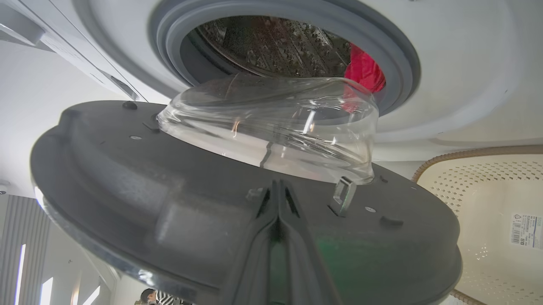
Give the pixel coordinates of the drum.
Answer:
(272, 46)

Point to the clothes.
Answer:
[365, 70]

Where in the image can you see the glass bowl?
[272,123]

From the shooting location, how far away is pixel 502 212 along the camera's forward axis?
339mm

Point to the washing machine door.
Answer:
(127, 169)

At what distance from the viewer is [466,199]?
0.35m

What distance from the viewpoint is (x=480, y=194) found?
0.34m

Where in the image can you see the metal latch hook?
[343, 194]

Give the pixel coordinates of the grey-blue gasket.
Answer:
(170, 54)

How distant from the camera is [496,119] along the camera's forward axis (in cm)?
24.4
